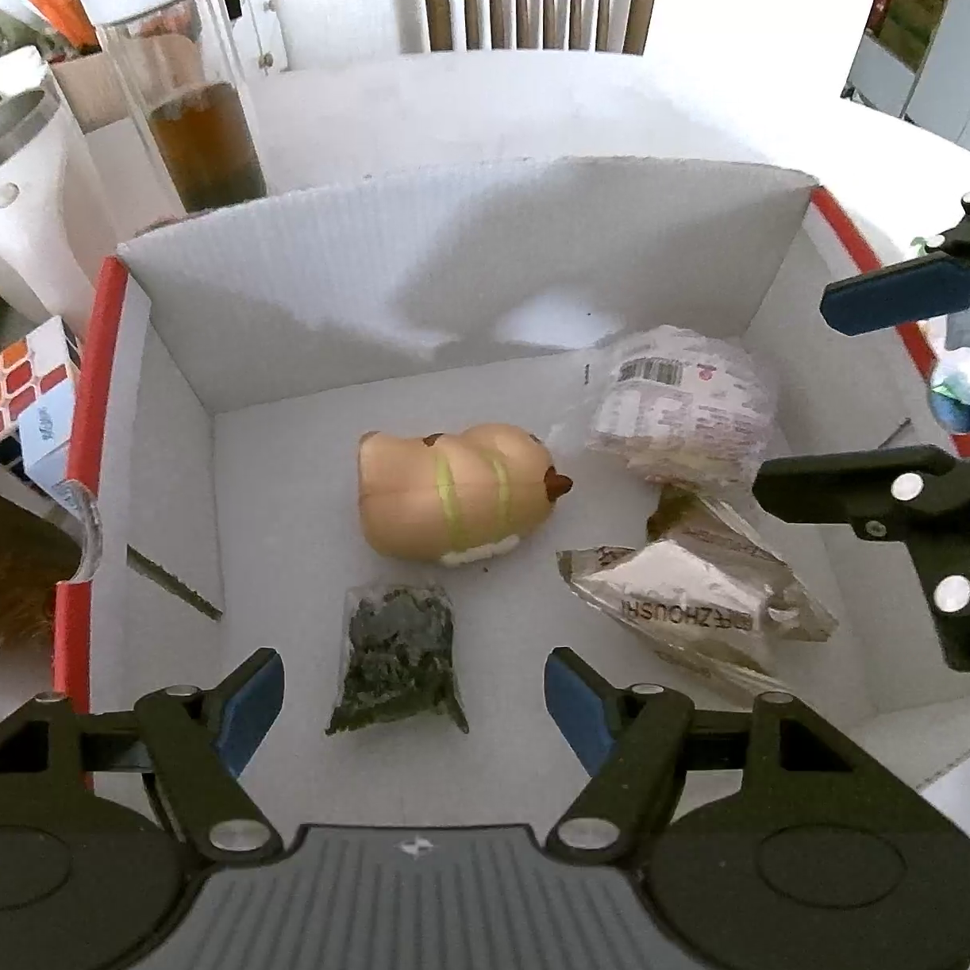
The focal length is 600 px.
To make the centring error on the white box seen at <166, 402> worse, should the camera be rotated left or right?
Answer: right
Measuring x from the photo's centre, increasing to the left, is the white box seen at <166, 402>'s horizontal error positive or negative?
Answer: positive
